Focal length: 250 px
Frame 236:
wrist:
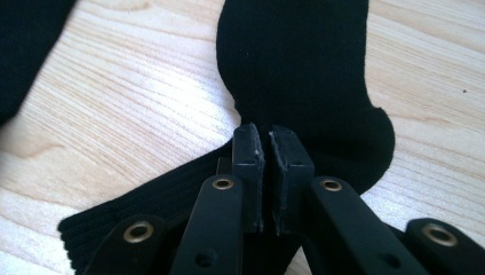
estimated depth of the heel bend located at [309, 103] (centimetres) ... 10.6
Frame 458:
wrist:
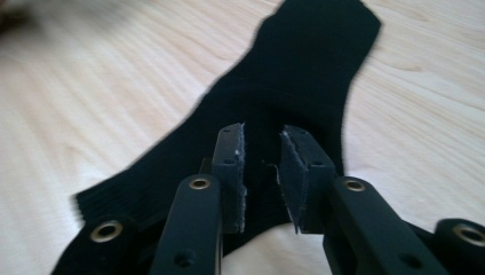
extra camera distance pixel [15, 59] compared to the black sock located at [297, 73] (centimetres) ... 2.9
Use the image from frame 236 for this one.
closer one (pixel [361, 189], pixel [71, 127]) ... pixel [361, 189]
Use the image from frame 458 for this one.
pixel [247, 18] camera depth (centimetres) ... 22.5
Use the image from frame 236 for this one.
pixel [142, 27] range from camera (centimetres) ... 14.6
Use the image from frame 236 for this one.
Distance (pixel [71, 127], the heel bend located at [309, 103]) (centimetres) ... 11.4
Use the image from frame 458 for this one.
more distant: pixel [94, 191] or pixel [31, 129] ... pixel [31, 129]
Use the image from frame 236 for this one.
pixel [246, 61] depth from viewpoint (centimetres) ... 11.8
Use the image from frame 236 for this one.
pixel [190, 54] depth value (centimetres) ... 13.8
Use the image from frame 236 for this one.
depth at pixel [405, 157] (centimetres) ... 11.4
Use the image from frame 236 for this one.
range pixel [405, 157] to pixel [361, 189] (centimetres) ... 4.0
